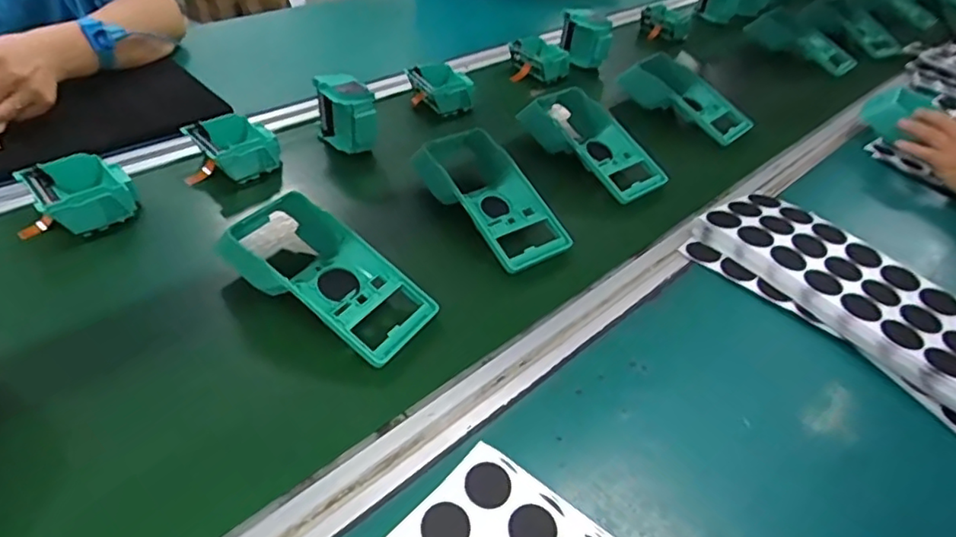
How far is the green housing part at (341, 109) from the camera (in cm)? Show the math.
Edges: (346, 74), (346, 153)
Actual span ≈ 8.9 cm
Span in the image = 153 − 74 = 79 px
Focal length ≈ 590 px
Depth = focal length × actual span / span in the image = 590 × 8.9 / 79 = 66.5 cm
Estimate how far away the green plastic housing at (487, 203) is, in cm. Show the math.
Edges: (437, 139), (550, 258)
Actual span ≈ 17.0 cm
Span in the image = √((550 − 437)² + (258 − 139)²) = 164 px
Depth = focal length × actual span / span in the image = 590 × 17.0 / 164 = 61.2 cm
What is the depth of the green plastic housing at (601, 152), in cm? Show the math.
Edges: (539, 96), (640, 197)
Actual span ≈ 17.3 cm
Span in the image = √((640 − 539)² + (197 − 96)²) = 143 px
Depth = focal length × actual span / span in the image = 590 × 17.3 / 143 = 71.4 cm
